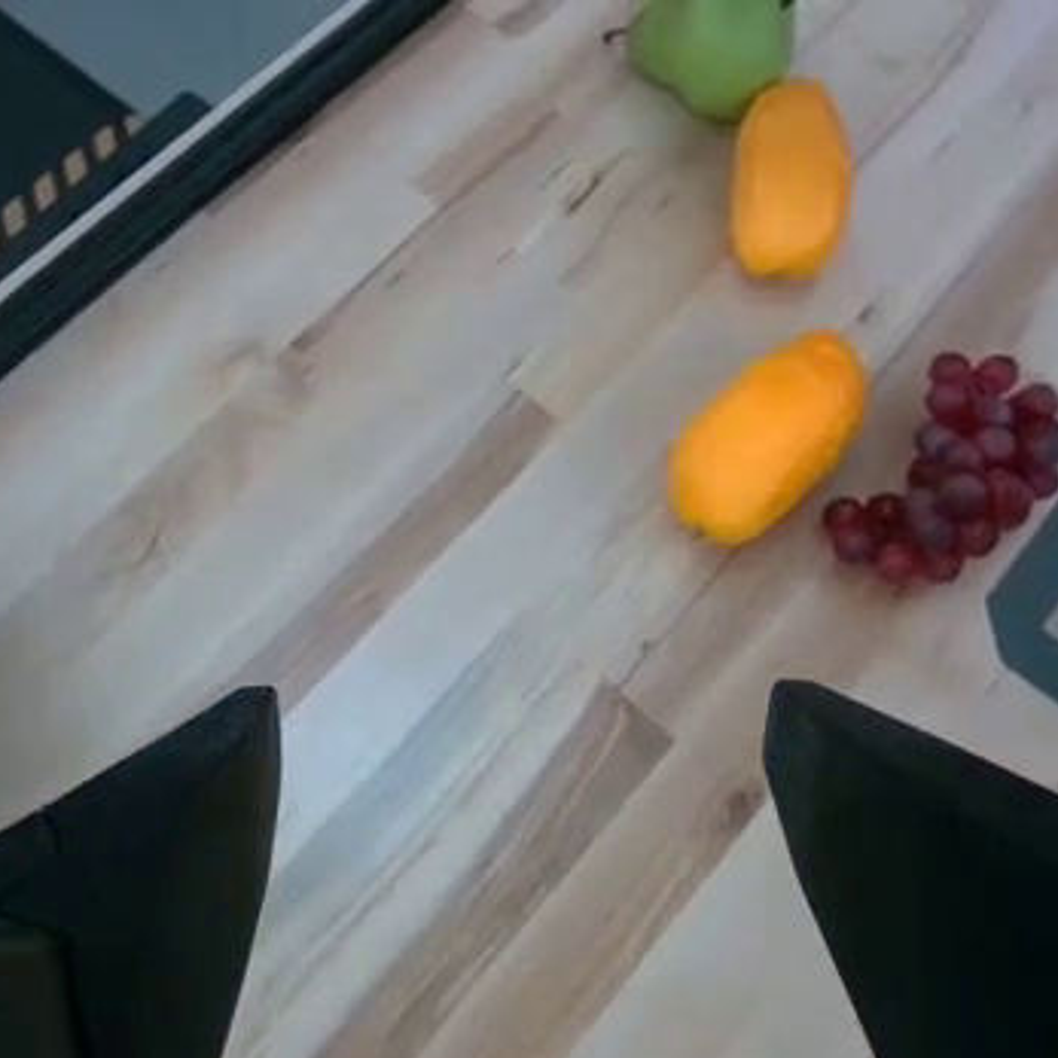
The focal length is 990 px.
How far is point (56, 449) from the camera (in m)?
0.475
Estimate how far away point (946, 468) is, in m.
0.417
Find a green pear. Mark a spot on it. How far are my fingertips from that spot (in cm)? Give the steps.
Where the fingertips would meet: pixel (524, 732), depth ≈ 11.0 cm
Green pear: pixel (711, 47), depth ≈ 49.6 cm
Ahead = object depth - fingertip depth = 49.6 - 11.0 = 38.6 cm
Right of the fingertips ≈ 13.1 cm
Down from the fingertips ≈ -27.8 cm
Total distance = √(ahead² + right² + down²) = √(38.6² + 13.1² + (-27.8)²) = 49.3 cm
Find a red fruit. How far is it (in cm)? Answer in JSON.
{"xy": [995, 376], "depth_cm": 43.9}
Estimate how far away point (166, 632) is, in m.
0.442
